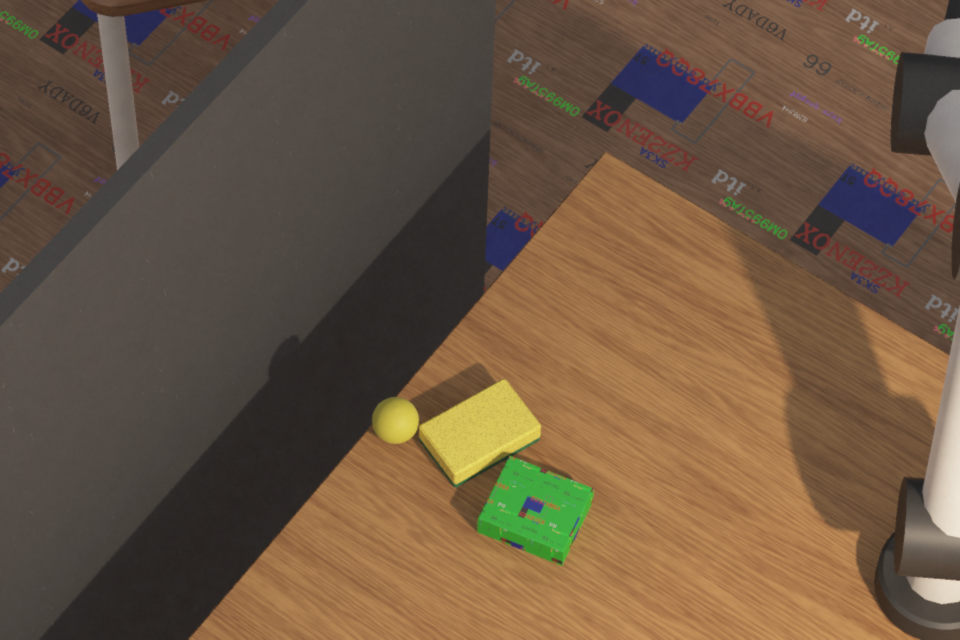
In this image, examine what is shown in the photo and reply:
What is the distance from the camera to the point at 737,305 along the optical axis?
123.11 inches

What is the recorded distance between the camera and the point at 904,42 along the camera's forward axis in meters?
4.06

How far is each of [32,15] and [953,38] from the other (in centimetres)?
158.1

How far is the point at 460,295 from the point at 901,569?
0.82 m

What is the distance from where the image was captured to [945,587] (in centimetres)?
289.9

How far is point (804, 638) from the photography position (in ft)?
9.65

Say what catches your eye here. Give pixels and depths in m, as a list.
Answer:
- sponge [479,433]: 3.016 m

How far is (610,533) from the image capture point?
3.00 m

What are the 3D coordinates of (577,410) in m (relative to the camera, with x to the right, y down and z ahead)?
(0.090, 0.084, 3.062)

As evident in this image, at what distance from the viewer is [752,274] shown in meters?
3.15

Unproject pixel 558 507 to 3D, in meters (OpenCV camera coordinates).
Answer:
(0.071, 0.169, 2.976)

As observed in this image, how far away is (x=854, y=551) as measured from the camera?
2990 mm

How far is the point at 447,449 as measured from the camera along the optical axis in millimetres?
3007

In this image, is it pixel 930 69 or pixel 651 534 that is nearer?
pixel 930 69

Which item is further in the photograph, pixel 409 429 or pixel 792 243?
pixel 792 243

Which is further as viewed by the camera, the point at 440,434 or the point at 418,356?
the point at 418,356

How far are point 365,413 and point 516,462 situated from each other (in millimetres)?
509

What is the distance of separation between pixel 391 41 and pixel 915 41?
1.24 metres
